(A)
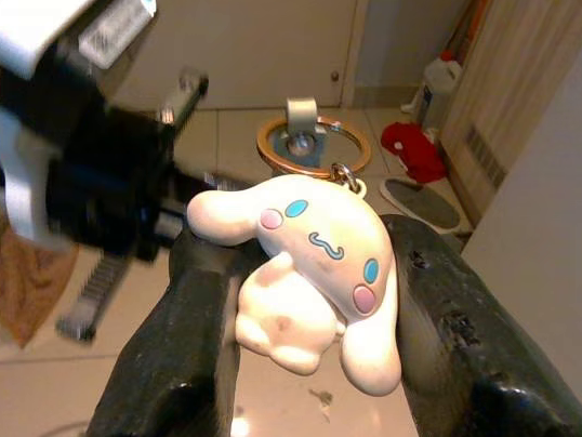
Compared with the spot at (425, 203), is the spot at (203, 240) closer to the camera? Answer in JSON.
{"answer": true}
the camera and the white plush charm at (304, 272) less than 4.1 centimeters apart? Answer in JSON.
{"answer": false}
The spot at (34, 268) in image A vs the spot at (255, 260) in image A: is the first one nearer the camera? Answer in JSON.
{"answer": false}
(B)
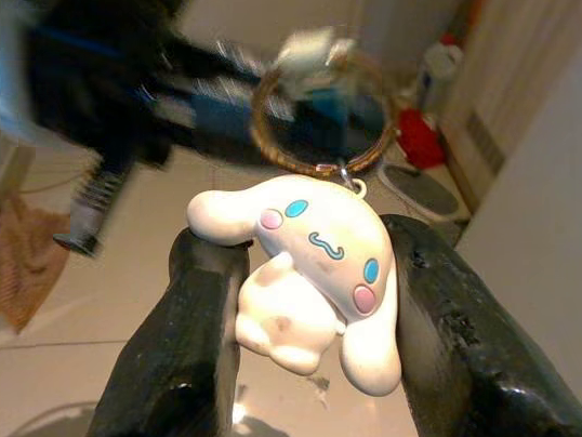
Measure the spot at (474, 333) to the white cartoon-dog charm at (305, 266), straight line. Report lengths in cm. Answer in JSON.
{"answer_cm": 3.3}
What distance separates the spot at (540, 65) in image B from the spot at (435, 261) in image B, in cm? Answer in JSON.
{"answer_cm": 96.9}
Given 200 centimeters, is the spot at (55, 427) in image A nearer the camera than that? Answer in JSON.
{"answer": true}
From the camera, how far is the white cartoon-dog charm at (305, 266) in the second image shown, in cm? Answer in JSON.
{"answer_cm": 8.5}
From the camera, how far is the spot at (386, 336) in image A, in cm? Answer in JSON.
{"answer_cm": 8.0}
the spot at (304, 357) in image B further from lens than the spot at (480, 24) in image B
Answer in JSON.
{"answer": false}
